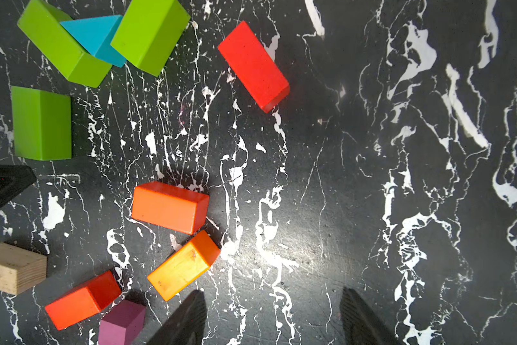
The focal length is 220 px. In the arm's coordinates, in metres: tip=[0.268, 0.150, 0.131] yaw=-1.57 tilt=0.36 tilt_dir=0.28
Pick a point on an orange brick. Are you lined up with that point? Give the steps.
Orange brick: pixel (190, 262)
Spot straight below the gripper: (290, 216)
Error right in the image ≈ -0.091 m
Error up in the image ≈ -0.036 m
Image right, in the arm's axes = (cos(yaw), sin(yaw)) = (cos(-1.57), sin(-1.57)) = (0.001, -1.000)
Image up, in the arm's axes = (-sin(yaw), cos(yaw)) = (1.000, 0.001)
Move = error right · image right + error up · image up = -0.091 · (0.001, -1.000) + (-0.036) · (1.000, 0.001) = (-0.036, 0.091) m
Target = tip + move = (0.268, 0.150) + (-0.036, 0.091) = (0.232, 0.241) m
Length of the move = √((-0.036)² + 0.091²) = 0.098 m
Lined up (within 0.02 m)? 0.098 ≥ 0.02, so no
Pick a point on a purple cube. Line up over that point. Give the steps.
Purple cube: pixel (121, 327)
Spot straight below the gripper: (290, 216)
Error right in the image ≈ -0.170 m
Error up in the image ≈ -0.107 m
Image right, in the arm's axes = (cos(yaw), sin(yaw)) = (cos(-1.57), sin(-1.57)) = (0.001, -1.000)
Image up, in the arm's axes = (-sin(yaw), cos(yaw)) = (1.000, 0.001)
Move = error right · image right + error up · image up = -0.170 · (0.001, -1.000) + (-0.107) · (1.000, 0.001) = (-0.107, 0.170) m
Target = tip + move = (0.268, 0.150) + (-0.107, 0.170) = (0.161, 0.320) m
Length of the move = √((-0.107)² + 0.170²) = 0.201 m
Lined up before the move (within 0.02 m)? 0.201 ≥ 0.02, so no
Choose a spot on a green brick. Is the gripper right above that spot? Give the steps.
Green brick: pixel (155, 19)
Spot straight below the gripper: (290, 216)
Error right in the image ≈ -0.108 m
Error up in the image ≈ 0.157 m
Image right, in the arm's axes = (cos(yaw), sin(yaw)) = (cos(-1.57), sin(-1.57)) = (0.001, -1.000)
Image up, in the arm's axes = (-sin(yaw), cos(yaw)) = (1.000, 0.001)
Move = error right · image right + error up · image up = -0.108 · (0.001, -1.000) + 0.157 · (1.000, 0.001) = (0.157, 0.108) m
Target = tip + move = (0.268, 0.150) + (0.157, 0.108) = (0.425, 0.258) m
Length of the move = √(0.157² + 0.108²) = 0.191 m
Lined up (within 0.02 m)? 0.191 ≥ 0.02, so no
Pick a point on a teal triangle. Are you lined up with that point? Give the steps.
Teal triangle: pixel (93, 31)
Spot straight below the gripper: (290, 216)
Error right in the image ≈ -0.165 m
Error up in the image ≈ 0.151 m
Image right, in the arm's axes = (cos(yaw), sin(yaw)) = (cos(-1.57), sin(-1.57)) = (0.001, -1.000)
Image up, in the arm's axes = (-sin(yaw), cos(yaw)) = (1.000, 0.001)
Move = error right · image right + error up · image up = -0.165 · (0.001, -1.000) + 0.151 · (1.000, 0.001) = (0.151, 0.165) m
Target = tip + move = (0.268, 0.150) + (0.151, 0.165) = (0.419, 0.315) m
Length of the move = √(0.151² + 0.165²) = 0.224 m
Lined up (within 0.02 m)? 0.224 ≥ 0.02, so no
